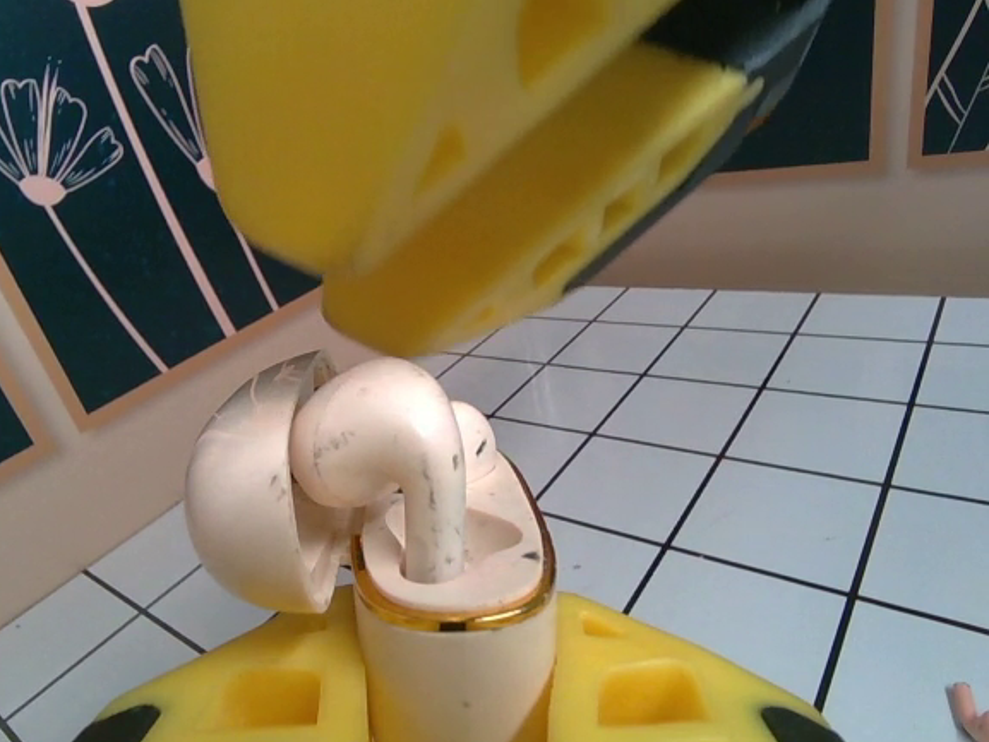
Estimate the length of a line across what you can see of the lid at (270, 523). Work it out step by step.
Real span ≈ 2.6 cm
Opposite edges: (253, 379), (281, 611)
Span in pixels = sqrt((281 - 253)^2 + (611 - 379)^2) = 234 px
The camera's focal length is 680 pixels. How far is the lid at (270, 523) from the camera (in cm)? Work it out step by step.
Depth = focal length * real span / span in pixels = 680 * 2.6 / 234 = 7.6 cm
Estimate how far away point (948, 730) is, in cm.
28.2
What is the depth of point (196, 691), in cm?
7.0
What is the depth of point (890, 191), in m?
0.642
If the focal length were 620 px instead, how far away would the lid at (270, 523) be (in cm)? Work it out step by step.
Depth = focal length * real span / span in pixels = 620 * 2.6 / 234 = 6.9 cm
